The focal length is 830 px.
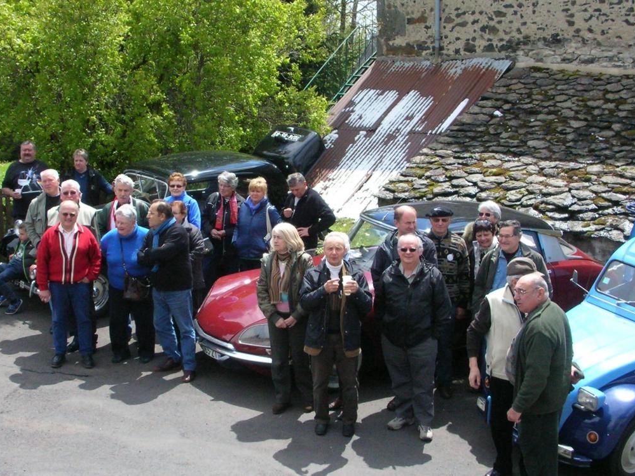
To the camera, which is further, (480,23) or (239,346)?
(480,23)

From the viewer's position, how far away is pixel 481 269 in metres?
7.25

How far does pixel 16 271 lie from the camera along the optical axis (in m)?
9.58

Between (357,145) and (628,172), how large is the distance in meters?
4.93

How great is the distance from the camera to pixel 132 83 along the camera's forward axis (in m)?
12.4

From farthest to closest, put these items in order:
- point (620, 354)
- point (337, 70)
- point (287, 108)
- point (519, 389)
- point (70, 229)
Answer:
point (337, 70)
point (287, 108)
point (70, 229)
point (620, 354)
point (519, 389)

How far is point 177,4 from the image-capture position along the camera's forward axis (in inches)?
484

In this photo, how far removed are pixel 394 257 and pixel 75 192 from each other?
142 inches

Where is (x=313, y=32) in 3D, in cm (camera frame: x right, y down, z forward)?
(-7, -368, 1490)

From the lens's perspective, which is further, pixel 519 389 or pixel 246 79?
pixel 246 79

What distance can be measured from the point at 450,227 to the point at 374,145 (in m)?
6.74

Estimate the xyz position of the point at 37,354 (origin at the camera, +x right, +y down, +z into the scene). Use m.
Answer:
(-2.89, 1.20, 8.51)

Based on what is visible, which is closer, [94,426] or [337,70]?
[94,426]

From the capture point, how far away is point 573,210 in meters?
11.3

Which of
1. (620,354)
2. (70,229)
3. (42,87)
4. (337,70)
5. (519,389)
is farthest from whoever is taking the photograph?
(337,70)

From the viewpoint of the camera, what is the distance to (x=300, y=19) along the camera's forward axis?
14.0m

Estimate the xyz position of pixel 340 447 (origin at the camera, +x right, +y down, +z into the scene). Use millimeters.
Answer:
(182, 1672, 6650)

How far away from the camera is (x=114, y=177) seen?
1279cm

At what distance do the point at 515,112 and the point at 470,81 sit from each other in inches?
66.0

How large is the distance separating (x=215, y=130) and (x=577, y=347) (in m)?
7.51

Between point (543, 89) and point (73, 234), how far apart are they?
377 inches

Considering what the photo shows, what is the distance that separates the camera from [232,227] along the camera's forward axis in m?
9.49

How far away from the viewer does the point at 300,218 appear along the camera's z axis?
9.39 metres
